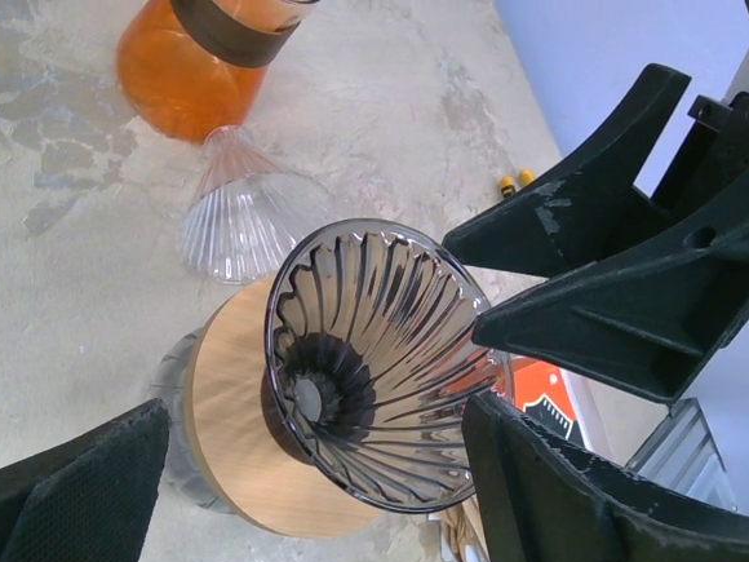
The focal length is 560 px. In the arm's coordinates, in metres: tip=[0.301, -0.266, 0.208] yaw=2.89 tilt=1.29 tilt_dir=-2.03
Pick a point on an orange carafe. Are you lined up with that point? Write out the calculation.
Orange carafe: at (200, 45)
Going straight down, the gripper lands at: (203, 447)
Error right in the image ≈ -0.018 m
Error up in the image ≈ 0.216 m
Image right, in the arm's axes = (cos(yaw), sin(yaw)) = (cos(2.89), sin(2.89)) = (-0.969, 0.249)
Image up, in the arm's axes = (-sin(yaw), cos(yaw)) = (-0.249, -0.969)
Move = error right · image right + error up · image up = -0.018 · (-0.969, 0.249) + 0.216 · (-0.249, -0.969) = (-0.036, -0.214) m
Goal = tip + move = (0.301, -0.266) + (-0.036, -0.214) = (0.265, -0.480) m
Distance to move = √((-0.036)² + (-0.214)²) = 0.217 m
Lined up (within 0.02 m)? 0.217 ≥ 0.02, so no
